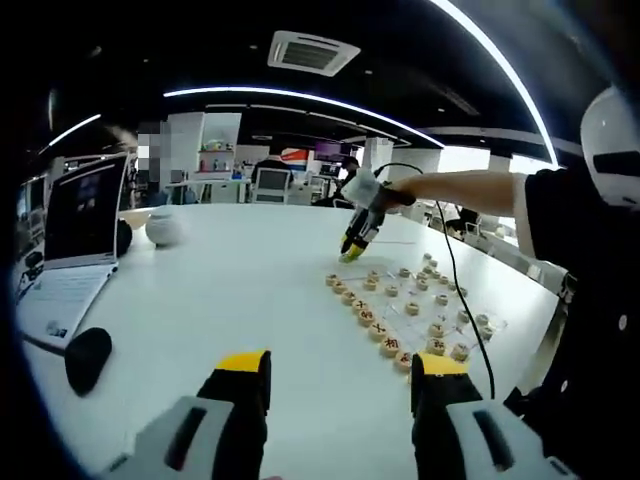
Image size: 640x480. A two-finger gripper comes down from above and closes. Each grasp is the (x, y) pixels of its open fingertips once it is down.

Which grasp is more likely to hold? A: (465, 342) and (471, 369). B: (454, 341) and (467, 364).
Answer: B

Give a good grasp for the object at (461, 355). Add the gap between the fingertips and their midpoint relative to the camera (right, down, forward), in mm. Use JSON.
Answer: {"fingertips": [[459, 369], [460, 339]], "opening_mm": 69, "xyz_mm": [176, 134, 239]}

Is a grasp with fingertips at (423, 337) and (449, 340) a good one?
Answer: No

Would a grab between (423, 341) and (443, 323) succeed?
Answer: No

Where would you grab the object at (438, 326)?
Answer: [[422, 325], [448, 338]]

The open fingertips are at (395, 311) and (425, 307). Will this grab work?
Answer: Yes

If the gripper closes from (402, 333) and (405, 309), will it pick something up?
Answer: No

